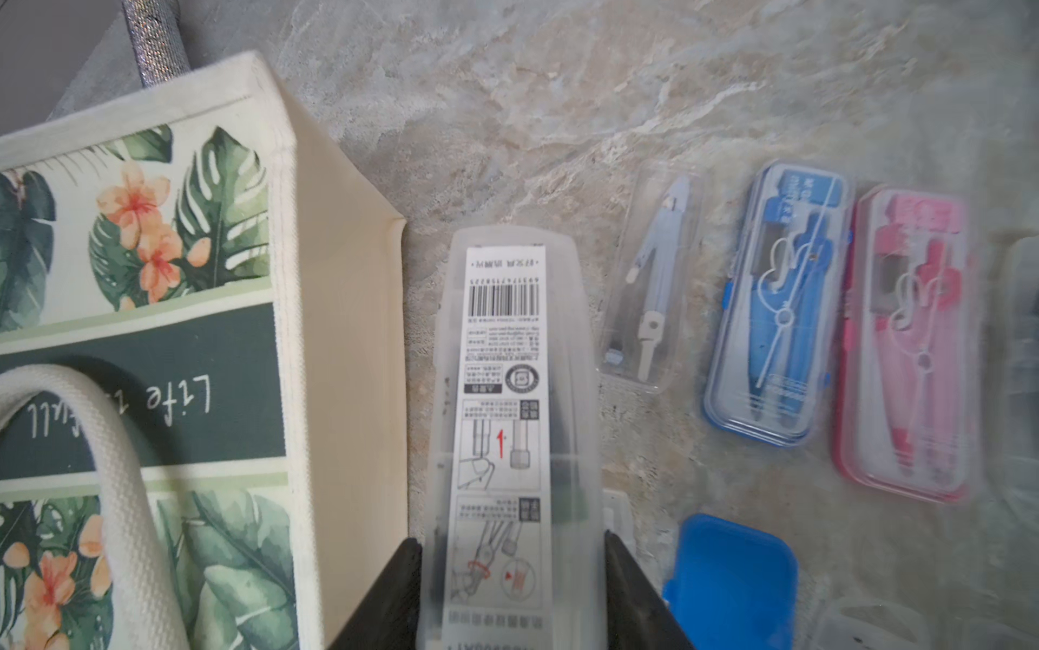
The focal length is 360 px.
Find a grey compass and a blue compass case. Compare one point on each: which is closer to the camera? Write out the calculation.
Grey compass: at (653, 281), depth: about 23.0 cm
Blue compass case: at (780, 316), depth: about 19.8 cm
Comparison: 19.8 < 23.0
Closer to the camera: blue compass case
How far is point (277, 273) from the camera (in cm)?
15.6
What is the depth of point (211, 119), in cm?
16.3
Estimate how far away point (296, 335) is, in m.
0.154
